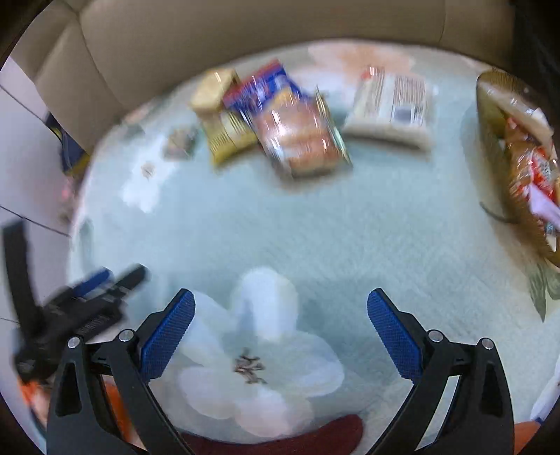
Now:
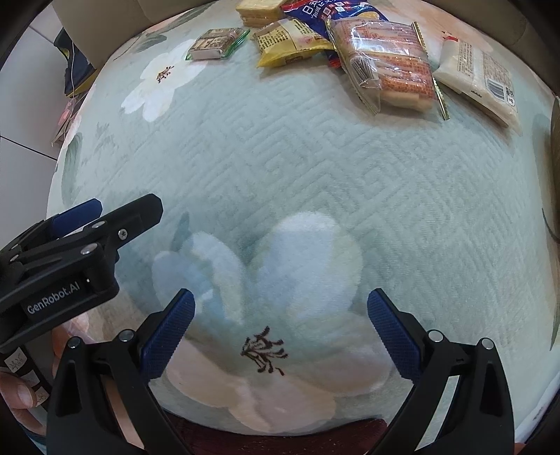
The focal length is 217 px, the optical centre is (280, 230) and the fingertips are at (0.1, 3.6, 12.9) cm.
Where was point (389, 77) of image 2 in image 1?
[294, 157]
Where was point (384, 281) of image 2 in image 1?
[316, 306]
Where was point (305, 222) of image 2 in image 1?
[256, 274]
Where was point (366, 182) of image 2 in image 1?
[293, 239]
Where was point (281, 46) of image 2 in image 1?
[225, 146]
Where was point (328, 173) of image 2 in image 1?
[267, 239]
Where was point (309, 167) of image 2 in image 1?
[253, 236]
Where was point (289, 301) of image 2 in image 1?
[257, 328]
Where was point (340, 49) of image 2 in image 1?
[261, 141]
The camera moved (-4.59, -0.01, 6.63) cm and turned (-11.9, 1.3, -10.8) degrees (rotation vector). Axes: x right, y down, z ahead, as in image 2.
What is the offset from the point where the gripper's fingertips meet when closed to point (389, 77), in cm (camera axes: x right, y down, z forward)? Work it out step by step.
Same point in image 1: (294, 157)
Lens distortion: too large to triangulate
Estimated depth ≈ 10.0 cm
Right of the camera ≈ 7.0 cm
Down from the camera ≈ -9.9 cm
From the fingertips = (right, down, depth) - fingertips = (7.0, -9.9, 10.0) - (0.1, 3.6, 12.9) = (6.9, -13.5, -2.9) cm
Between the fingers? no
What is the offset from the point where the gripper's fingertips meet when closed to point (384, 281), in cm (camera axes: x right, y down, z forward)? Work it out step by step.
Same point in image 1: (316, 306)
Lens distortion: too large to triangulate
Estimated depth ≈ 12.0 cm
Right of the camera ≈ 6.4 cm
Down from the camera ≈ 3.2 cm
From the fingertips = (right, down, depth) - fingertips = (6.4, 3.2, 12.0) - (0.1, 3.6, 12.9) = (6.3, -0.4, -0.9) cm
Between the fingers? no
